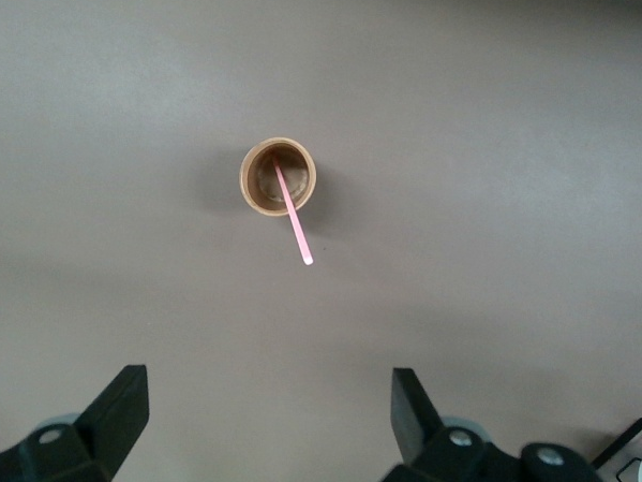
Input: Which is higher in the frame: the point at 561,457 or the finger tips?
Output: In the frame, the finger tips appear higher than the point at 561,457.
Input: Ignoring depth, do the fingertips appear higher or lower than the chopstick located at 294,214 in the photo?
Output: In the photo, the fingertips appear lower than the chopstick located at 294,214.
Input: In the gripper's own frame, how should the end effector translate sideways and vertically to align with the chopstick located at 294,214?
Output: Go 0.6 centimeters right and 4.1 centimeters up.
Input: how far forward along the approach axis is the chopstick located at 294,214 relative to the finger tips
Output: About 27.2 centimeters, forward only.
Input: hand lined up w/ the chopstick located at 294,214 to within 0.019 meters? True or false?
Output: False
